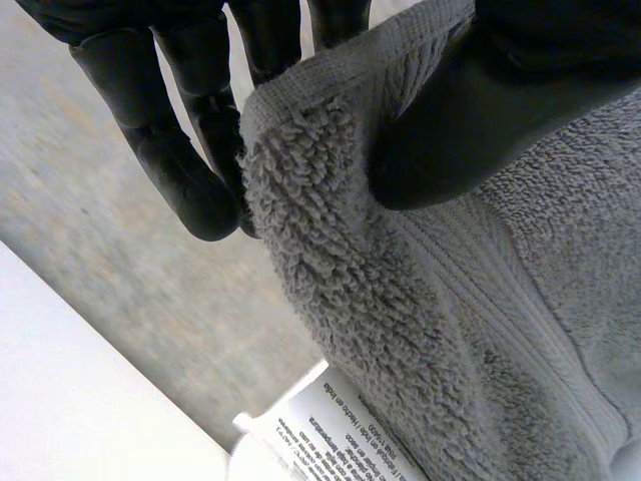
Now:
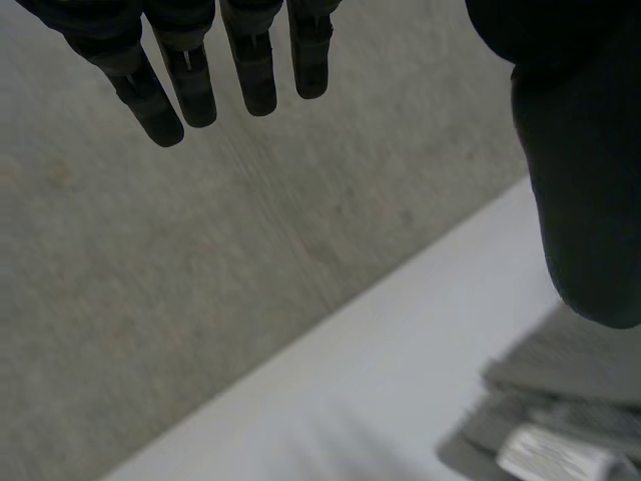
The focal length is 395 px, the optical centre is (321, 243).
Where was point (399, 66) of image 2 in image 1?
out of view
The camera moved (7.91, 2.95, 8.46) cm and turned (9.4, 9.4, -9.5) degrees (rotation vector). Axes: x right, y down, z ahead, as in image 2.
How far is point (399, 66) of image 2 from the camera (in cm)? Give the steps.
Same point in image 1: out of view, so can't triangulate
Estimated depth ≈ 74.5 cm
